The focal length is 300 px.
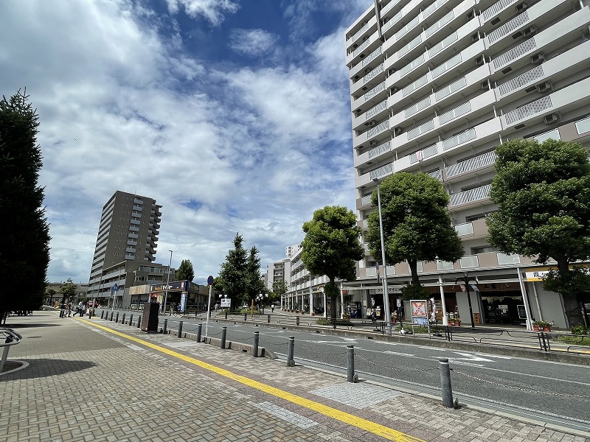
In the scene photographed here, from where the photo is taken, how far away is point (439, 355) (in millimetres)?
11812

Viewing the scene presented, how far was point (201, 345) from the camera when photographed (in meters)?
12.5

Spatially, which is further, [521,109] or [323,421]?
[521,109]

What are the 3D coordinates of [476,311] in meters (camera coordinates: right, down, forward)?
(14.92, 7.51, 24.56)

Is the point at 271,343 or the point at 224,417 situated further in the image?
the point at 271,343

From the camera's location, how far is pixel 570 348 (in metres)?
12.8

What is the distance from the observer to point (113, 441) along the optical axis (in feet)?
12.4

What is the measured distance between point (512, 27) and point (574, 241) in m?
20.8

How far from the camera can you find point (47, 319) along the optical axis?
3188cm

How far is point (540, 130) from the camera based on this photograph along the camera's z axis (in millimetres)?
22906

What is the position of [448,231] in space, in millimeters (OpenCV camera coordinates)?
(10590, 740, 20625)

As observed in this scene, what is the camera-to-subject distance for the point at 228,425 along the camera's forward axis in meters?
4.40

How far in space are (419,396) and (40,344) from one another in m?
14.8

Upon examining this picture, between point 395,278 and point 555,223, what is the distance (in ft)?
53.0

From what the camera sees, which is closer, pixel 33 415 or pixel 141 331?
pixel 33 415

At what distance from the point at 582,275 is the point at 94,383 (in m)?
19.6

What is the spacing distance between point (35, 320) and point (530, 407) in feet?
126

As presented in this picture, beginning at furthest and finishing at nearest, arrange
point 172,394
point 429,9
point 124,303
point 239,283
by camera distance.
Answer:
point 124,303
point 239,283
point 429,9
point 172,394

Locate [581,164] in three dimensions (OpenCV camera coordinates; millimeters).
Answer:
(14961, -2946, 15562)

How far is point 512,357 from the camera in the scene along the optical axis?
1220 cm

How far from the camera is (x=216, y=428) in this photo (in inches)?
169

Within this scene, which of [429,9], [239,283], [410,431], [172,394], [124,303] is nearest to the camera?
[410,431]

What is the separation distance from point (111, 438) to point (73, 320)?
34260 millimetres
